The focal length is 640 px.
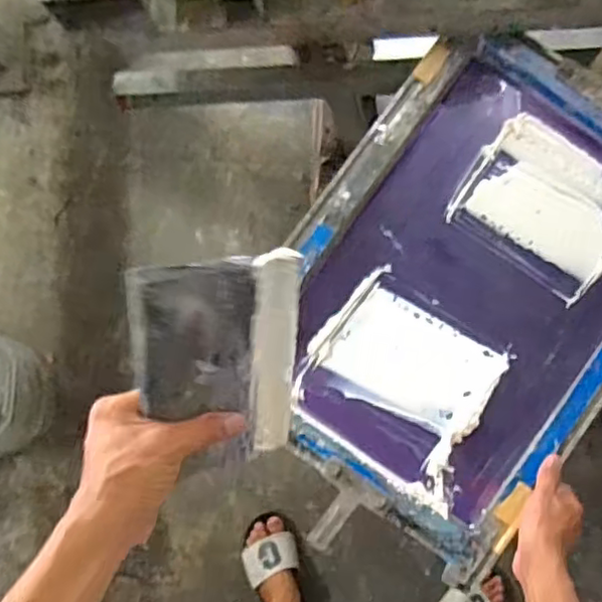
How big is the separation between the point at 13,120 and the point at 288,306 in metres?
1.385

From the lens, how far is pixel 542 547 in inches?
21.69

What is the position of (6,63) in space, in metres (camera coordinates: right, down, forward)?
(-0.605, -0.499, 1.740)

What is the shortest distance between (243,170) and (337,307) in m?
0.900

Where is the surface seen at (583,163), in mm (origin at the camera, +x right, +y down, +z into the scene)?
(333, -161, 725)

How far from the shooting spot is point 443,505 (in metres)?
0.672

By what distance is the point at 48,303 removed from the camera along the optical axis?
5.314 feet

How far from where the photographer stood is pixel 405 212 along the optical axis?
2.496 feet

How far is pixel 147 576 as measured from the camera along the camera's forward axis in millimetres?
1391

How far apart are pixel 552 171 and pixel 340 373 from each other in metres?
0.342

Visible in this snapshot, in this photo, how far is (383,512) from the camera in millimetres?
678

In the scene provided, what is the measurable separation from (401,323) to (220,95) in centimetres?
34.8

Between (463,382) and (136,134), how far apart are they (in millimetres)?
1137

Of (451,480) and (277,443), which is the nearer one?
(277,443)

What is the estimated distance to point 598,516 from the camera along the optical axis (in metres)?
1.234

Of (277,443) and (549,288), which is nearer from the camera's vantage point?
(277,443)

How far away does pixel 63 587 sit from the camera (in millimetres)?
426

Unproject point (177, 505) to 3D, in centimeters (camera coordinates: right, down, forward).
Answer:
(-24.3, 44.2, 141.4)

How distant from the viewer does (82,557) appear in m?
0.436

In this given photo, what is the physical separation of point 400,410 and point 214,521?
2.647 ft
